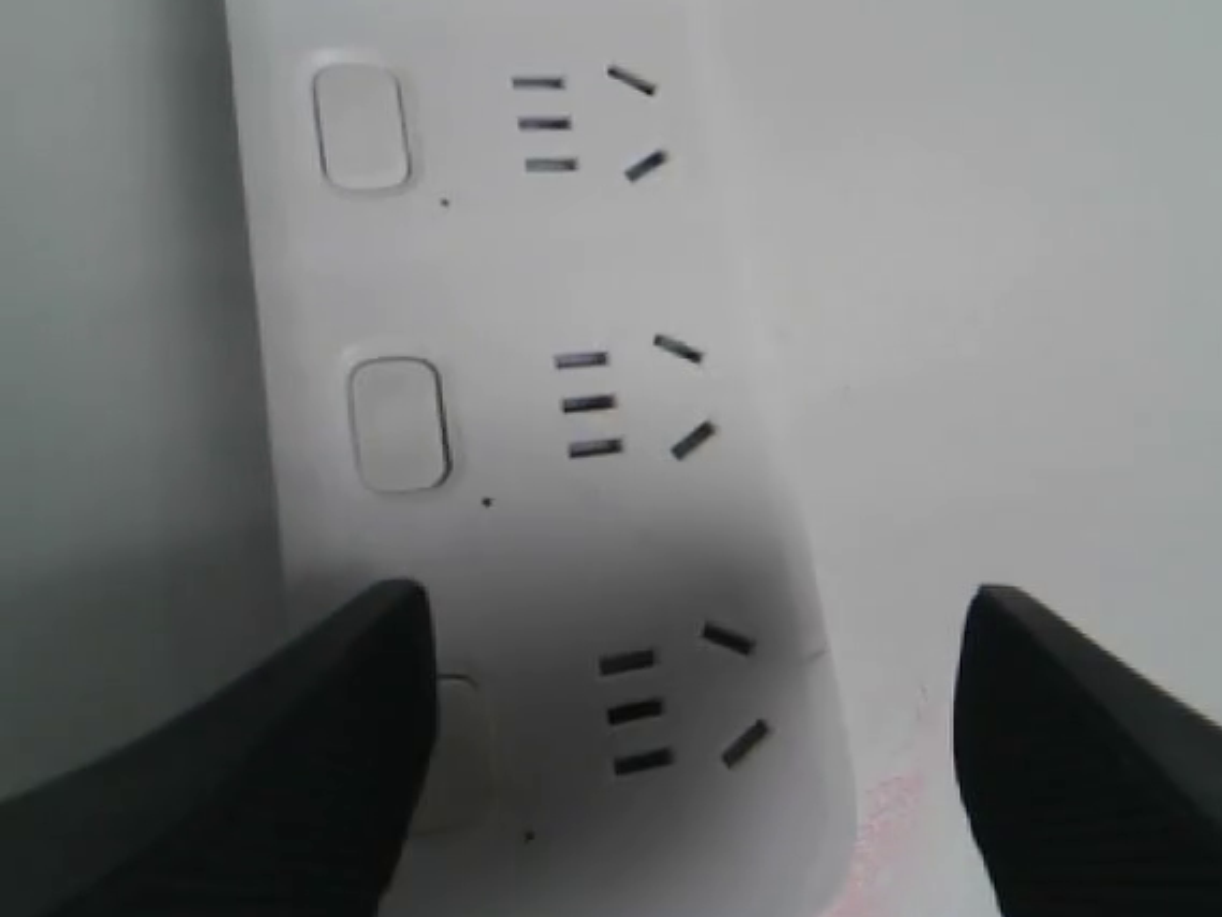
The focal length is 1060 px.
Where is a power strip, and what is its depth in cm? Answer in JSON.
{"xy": [507, 344], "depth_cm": 14.4}
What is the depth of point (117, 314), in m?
0.159
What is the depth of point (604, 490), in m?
0.144
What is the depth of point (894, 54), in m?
0.211
